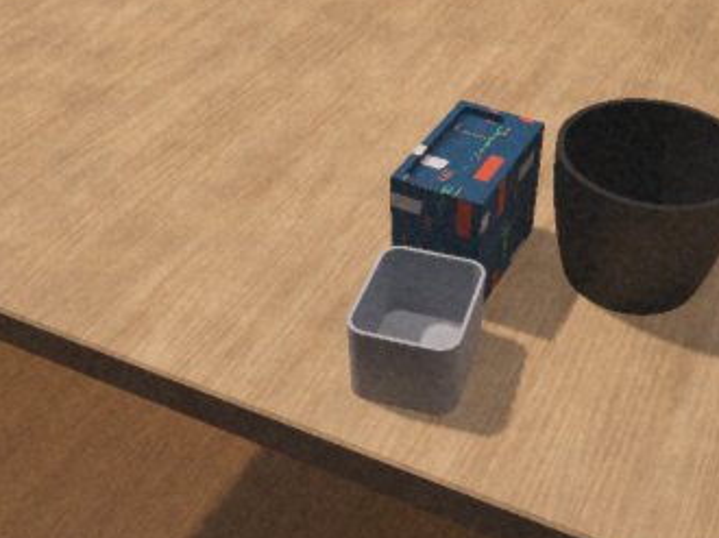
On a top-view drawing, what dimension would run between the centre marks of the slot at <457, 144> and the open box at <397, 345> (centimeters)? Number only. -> 8.7
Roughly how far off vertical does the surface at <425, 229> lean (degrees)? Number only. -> 0
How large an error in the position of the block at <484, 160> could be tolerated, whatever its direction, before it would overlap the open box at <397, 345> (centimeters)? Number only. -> 0.7
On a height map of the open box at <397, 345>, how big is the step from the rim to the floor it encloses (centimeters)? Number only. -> 4.4
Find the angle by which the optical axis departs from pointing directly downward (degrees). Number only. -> 49
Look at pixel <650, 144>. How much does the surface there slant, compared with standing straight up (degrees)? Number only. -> 6
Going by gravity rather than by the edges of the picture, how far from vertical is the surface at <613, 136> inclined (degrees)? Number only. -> 4
